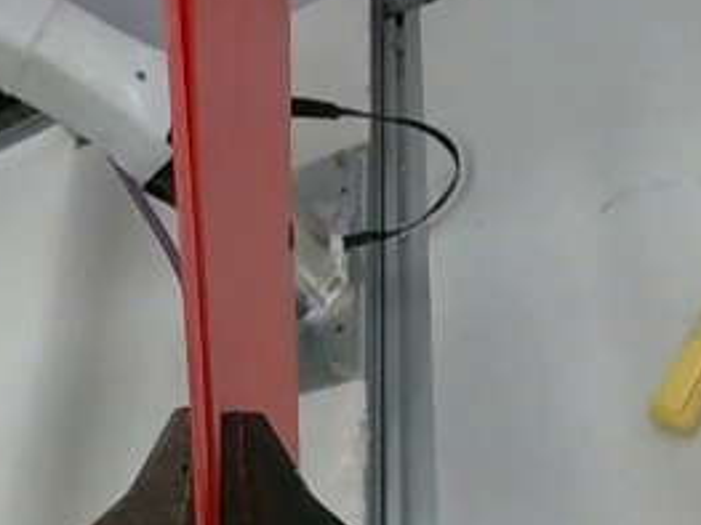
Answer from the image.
- Is the surface at 313,46 nearer the camera than the surface at 662,51, or is it the reverse?
(a) the surface at 662,51
(b) the surface at 313,46
- a
- Is the surface at 395,43 nearer the camera than the surface at 526,259, or is it the reverse?
(a) the surface at 526,259
(b) the surface at 395,43
- a
- Can you tell how far the surface at 387,219 is from the camera?
(a) 24.0 cm
(b) 72.2 cm
(c) 41.7 cm
- b
